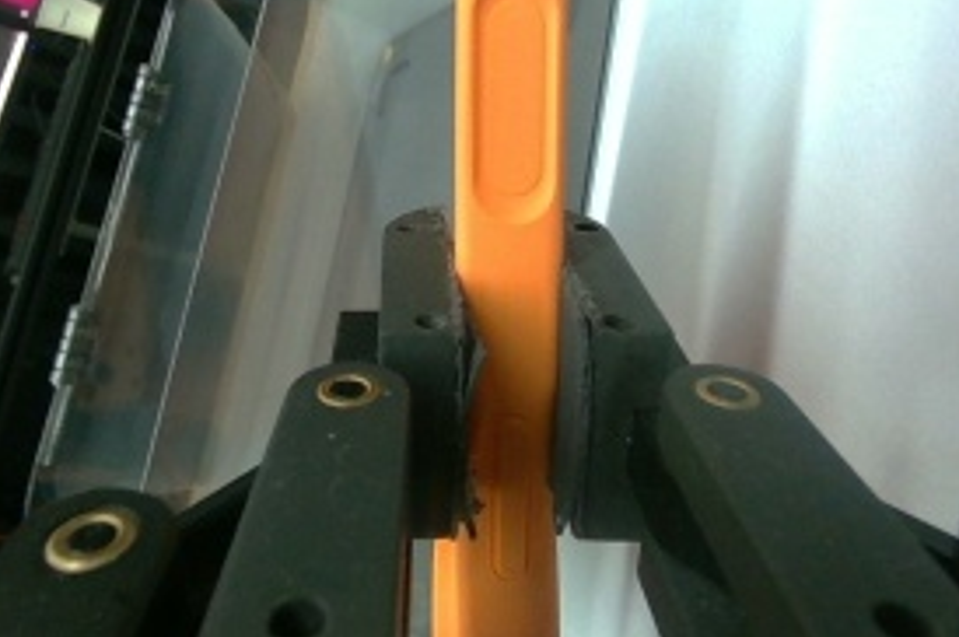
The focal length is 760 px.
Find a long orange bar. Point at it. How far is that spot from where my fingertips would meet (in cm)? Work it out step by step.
Where the fingertips would meet: pixel (488, 274), depth ≈ 11.4 cm
Long orange bar: pixel (498, 565), depth ≈ 8.8 cm
Forward = object depth - fingertip depth = 8.8 - 11.4 = -2.6 cm
Right of the fingertips ≈ -0.1 cm
Down from the fingertips ≈ 3.2 cm
Straight-line distance = √(forward² + right² + down²) = √((-2.6)² + (-0.1)² + 3.2²) = 4.1 cm
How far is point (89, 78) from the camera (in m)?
1.071
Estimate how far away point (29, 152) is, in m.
1.505
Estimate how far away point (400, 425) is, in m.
0.067
